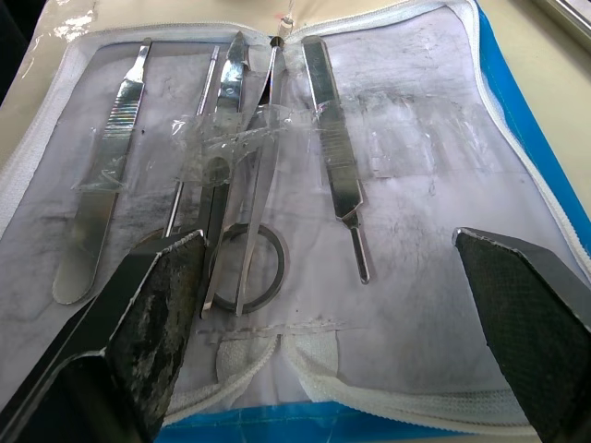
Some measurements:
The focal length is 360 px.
<question>depth of the flat scalpel handle located at [328, 157]</question>
<answer>It's about 11.5 centimeters away.</answer>
<question>Tell me the distance between the flat scalpel handle located at [328, 157] and the surface at [88, 217].</question>
<answer>It comes to 7.7 centimeters.</answer>
<question>Which one is more in the foreground, the surface at [278, 423] or the surface at [234, 32]?</question>
<answer>The surface at [278, 423] is nearer the lens.</answer>
<question>What depth would a depth sensor at the camera report for the surface at [88, 217]?</question>
<answer>11.2 centimeters, roughly.</answer>
